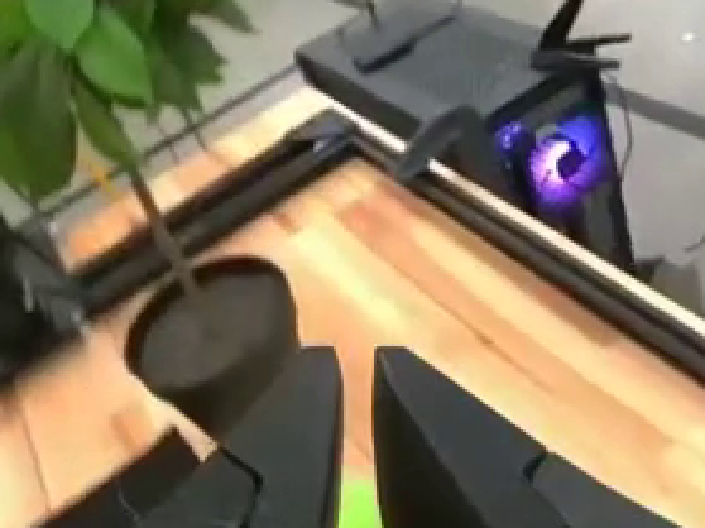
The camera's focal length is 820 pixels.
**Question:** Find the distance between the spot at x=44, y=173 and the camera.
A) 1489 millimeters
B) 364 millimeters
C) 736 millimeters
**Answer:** B) 364 millimeters

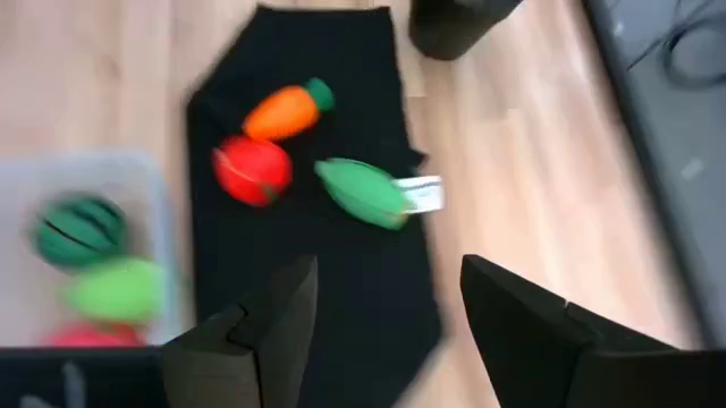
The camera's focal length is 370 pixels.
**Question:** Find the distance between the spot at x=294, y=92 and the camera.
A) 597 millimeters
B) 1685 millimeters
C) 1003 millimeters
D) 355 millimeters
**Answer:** D) 355 millimeters

